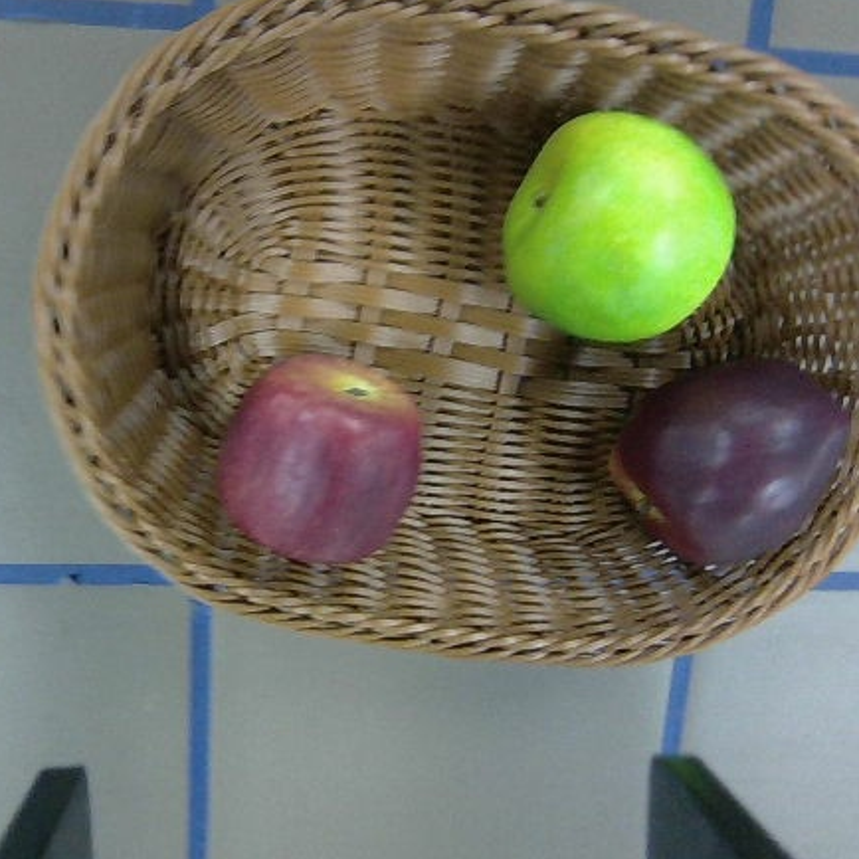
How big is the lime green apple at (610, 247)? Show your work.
Actual size ≈ 8.3 cm
Edge pixels: (564, 331), (677, 129)
Apparent size = sqrt((677 - 564)^2 + (331 - 129)^2) = 231 px
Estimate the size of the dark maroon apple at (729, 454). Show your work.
Actual size ≈ 8.8 cm
Edge pixels: (652, 533), (808, 376)
Apparent size = sqrt((808 - 652)^2 + (533 - 376)^2) = 221 px
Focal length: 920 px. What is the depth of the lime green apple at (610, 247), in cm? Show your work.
Depth = focal length * actual size / apparent size = 920 * 8.3 / 231 = 33.1 cm
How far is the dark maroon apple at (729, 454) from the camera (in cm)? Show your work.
Depth = focal length * actual size / apparent size = 920 * 8.8 / 221 = 36.6 cm
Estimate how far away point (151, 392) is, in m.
0.388
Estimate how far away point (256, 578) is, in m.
0.365
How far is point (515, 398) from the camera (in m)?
0.415
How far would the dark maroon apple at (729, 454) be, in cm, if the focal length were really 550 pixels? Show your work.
Depth = focal length * actual size / apparent size = 550 * 8.8 / 221 = 21.9 cm
